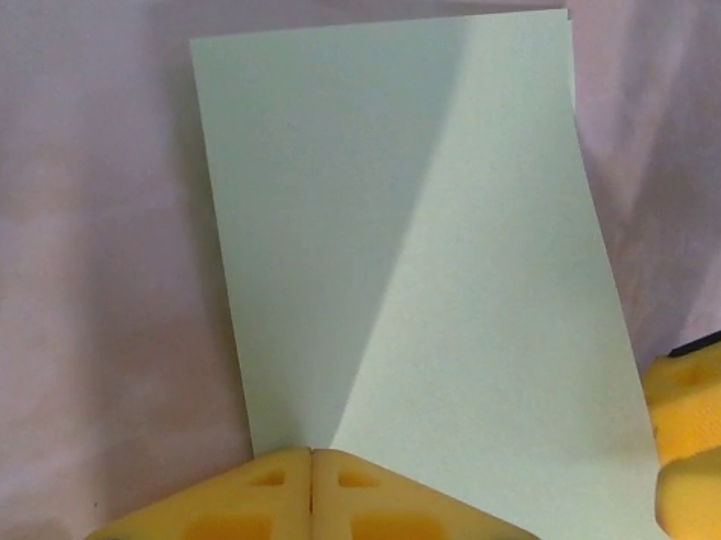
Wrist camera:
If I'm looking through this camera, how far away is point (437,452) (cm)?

That's 11.2 cm.

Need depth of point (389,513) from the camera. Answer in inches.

It's 2.9 in away.

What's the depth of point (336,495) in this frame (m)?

Estimated at 0.076 m.

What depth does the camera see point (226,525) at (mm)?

Depth: 72 mm.

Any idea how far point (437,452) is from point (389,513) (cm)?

Roughly 4.0 cm in a straight line.

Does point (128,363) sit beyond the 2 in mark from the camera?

yes

